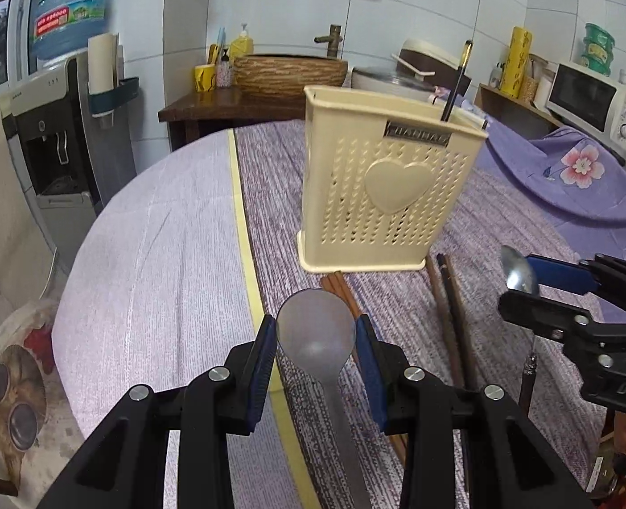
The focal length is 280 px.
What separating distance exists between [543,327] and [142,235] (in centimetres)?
35.2

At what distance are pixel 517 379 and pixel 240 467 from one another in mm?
238

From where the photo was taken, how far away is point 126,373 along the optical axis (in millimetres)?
159

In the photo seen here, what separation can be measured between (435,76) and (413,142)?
3.013ft

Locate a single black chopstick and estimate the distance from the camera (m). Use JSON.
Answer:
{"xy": [460, 74], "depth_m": 0.196}

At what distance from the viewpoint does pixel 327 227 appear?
22.3cm

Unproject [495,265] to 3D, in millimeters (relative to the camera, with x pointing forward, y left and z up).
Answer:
(289, -228, -14)

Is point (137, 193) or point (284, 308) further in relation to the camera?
point (137, 193)

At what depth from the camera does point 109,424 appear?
48mm

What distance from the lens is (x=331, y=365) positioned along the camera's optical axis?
0.109 meters

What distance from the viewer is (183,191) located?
1.086ft

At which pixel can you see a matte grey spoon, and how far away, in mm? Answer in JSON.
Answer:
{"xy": [316, 329], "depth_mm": 113}

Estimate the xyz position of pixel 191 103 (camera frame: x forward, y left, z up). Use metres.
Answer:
(0.714, 0.388, 0.477)

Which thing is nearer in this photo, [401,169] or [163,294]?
[401,169]

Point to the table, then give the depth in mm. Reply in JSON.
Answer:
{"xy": [150, 249], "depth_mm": 255}

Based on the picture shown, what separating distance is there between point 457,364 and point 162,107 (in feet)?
3.216

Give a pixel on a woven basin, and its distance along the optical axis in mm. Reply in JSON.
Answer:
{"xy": [291, 73], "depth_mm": 647}

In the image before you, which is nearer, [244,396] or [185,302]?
[244,396]

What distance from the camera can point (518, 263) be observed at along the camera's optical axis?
12.5 cm

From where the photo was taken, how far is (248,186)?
352 millimetres

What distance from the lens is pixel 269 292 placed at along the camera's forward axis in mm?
235

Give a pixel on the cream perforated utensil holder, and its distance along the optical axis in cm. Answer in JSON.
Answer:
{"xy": [387, 186], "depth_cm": 19.5}

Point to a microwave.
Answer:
(592, 97)
